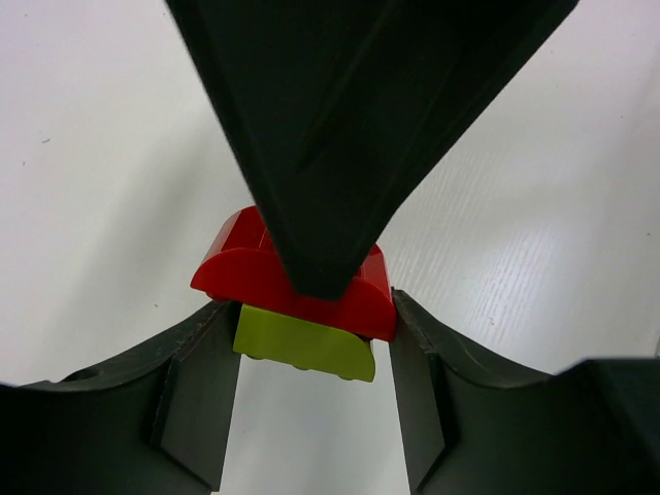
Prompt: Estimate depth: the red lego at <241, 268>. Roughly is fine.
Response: Approx. 12 cm.

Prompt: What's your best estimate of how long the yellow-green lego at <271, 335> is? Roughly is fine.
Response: Approx. 5 cm.

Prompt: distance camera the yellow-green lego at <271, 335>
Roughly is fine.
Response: Approx. 13 cm.

